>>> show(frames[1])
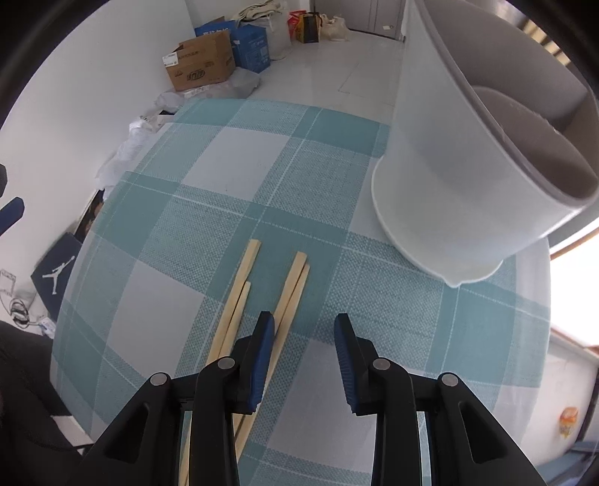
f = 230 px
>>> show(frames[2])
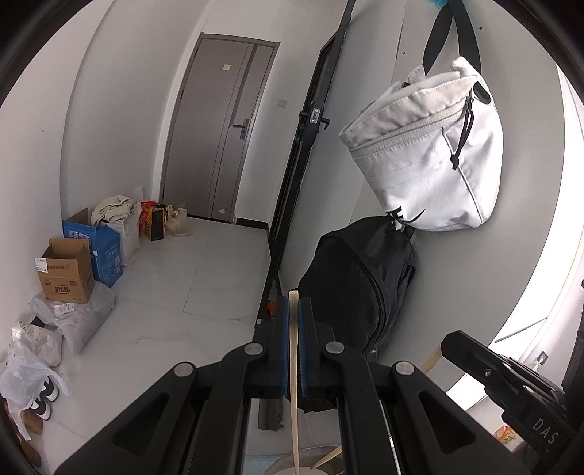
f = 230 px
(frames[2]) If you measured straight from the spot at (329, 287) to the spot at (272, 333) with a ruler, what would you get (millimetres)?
319 mm
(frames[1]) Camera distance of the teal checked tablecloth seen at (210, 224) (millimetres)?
151 mm
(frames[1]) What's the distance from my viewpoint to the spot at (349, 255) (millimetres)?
140 mm
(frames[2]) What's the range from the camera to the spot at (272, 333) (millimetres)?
86 mm
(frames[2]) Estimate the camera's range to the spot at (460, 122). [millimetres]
148 mm
